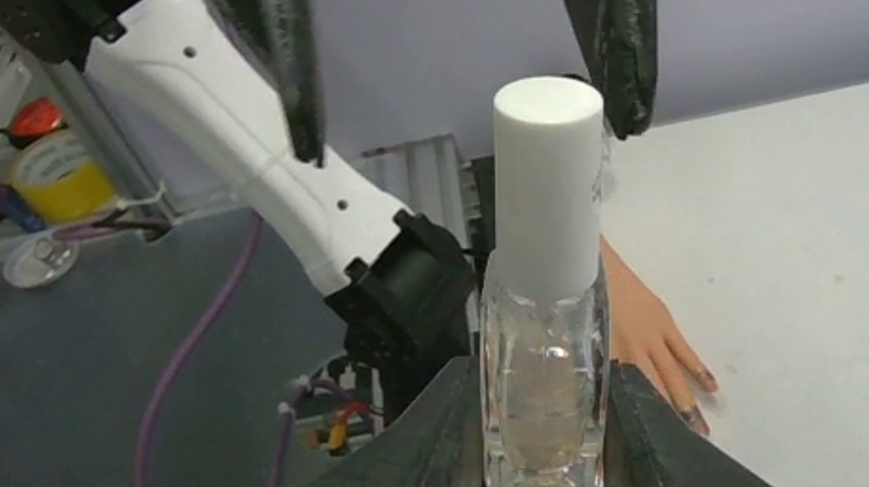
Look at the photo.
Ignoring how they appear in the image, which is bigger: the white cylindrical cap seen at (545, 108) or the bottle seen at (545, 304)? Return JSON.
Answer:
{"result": "bottle"}
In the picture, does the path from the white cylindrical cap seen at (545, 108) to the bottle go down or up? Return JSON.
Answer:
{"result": "down"}
